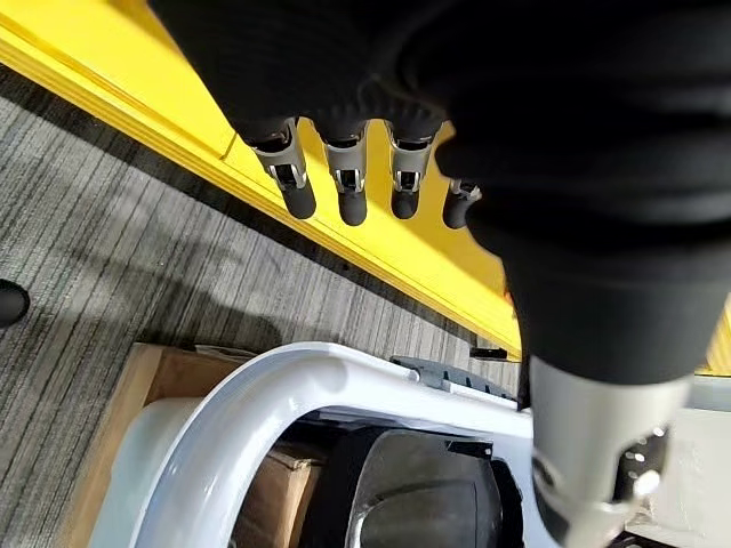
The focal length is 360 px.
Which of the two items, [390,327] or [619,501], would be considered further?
[390,327]

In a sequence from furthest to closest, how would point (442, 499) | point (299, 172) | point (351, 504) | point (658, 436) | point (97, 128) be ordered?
1. point (97, 128)
2. point (442, 499)
3. point (351, 504)
4. point (299, 172)
5. point (658, 436)

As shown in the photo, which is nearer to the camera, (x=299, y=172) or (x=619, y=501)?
(x=619, y=501)

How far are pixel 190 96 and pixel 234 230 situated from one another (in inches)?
8.81

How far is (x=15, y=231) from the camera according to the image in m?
0.413

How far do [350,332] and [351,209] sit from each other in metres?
0.516

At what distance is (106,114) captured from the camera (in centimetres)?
34.0

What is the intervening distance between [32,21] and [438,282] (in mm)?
528

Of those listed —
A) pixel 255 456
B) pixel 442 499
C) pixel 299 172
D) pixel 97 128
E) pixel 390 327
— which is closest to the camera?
pixel 255 456

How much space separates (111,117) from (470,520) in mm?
489

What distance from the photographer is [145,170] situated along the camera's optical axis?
497 mm

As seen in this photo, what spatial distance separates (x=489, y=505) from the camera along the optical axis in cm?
31.7

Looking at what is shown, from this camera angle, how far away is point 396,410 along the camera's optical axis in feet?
0.567

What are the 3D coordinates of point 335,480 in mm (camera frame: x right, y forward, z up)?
(-22, 201, -104)

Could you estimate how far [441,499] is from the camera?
0.278 m

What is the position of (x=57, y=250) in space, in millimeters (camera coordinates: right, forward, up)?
(-384, 435, 54)

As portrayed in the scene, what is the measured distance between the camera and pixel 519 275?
0.060 meters

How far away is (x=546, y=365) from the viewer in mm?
66

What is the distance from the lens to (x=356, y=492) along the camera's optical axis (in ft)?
0.658

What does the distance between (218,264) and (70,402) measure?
0.811ft

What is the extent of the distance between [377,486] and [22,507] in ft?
1.474

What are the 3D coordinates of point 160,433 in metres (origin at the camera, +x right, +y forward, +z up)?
(-0.171, 0.288, -0.112)

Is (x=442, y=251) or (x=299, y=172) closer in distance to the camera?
(x=299, y=172)
